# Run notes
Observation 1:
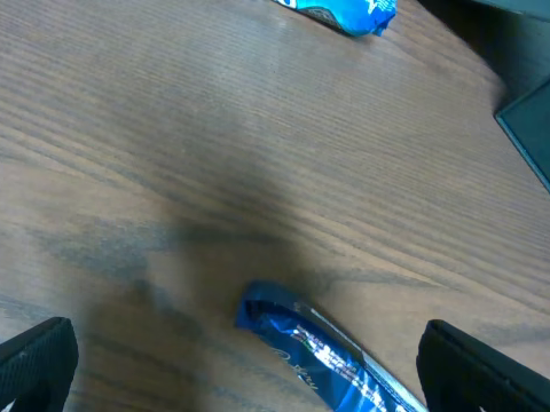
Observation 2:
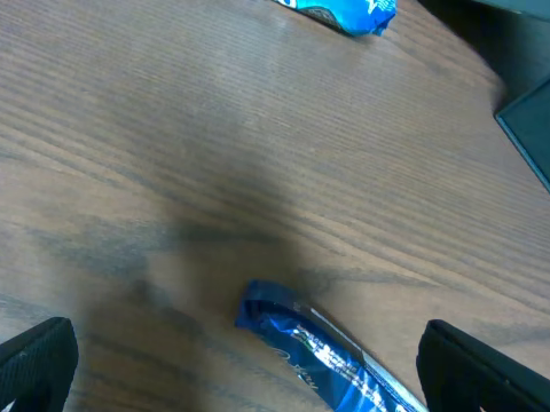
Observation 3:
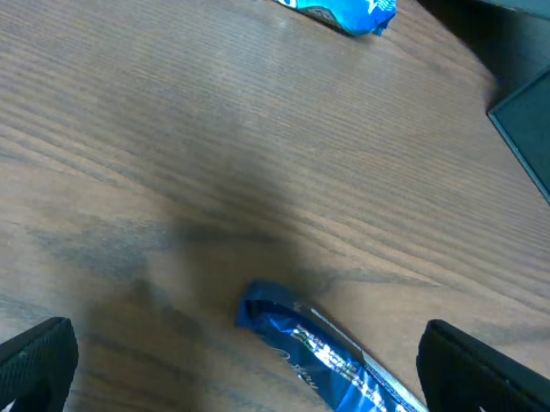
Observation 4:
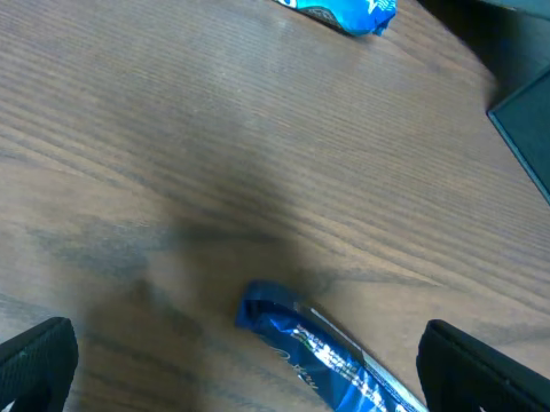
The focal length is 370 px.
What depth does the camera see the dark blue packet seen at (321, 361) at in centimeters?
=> 17.5 centimeters
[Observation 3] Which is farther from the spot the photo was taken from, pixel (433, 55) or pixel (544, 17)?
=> pixel (433, 55)
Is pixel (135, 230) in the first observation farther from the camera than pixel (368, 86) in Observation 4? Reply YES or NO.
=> NO
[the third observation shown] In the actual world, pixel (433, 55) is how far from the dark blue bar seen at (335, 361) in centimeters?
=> 26.9 centimeters
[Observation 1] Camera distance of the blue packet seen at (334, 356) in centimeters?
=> 17.5 centimeters
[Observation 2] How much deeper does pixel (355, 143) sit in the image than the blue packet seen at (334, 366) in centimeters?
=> 8.5 centimeters
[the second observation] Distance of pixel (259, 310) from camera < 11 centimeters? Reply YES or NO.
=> NO
